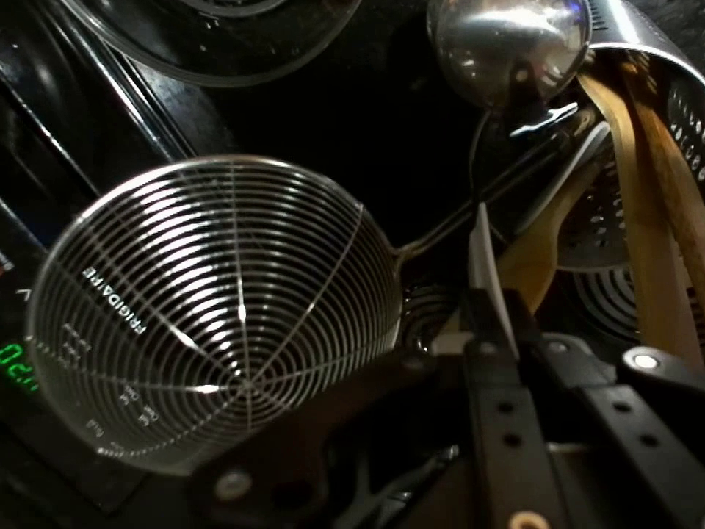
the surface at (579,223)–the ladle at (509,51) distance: 14 cm
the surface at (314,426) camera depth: 10 cm
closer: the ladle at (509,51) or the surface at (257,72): The ladle at (509,51)
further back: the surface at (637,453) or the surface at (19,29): The surface at (19,29)
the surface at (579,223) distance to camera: 30 cm
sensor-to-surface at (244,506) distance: 8 cm
